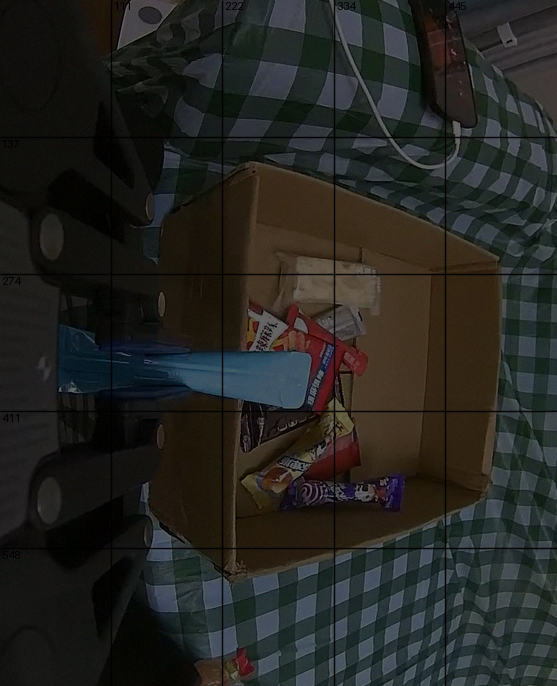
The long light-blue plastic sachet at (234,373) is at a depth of 16.8 cm.
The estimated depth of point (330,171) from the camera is 45.1 cm.
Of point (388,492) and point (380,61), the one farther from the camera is point (388,492).
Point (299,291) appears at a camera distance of 39.5 cm.
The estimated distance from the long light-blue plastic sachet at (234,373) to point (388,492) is 30.6 cm.
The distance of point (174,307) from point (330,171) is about 23.0 cm.
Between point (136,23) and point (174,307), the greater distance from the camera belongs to point (136,23).
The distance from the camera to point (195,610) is 38.0 cm.
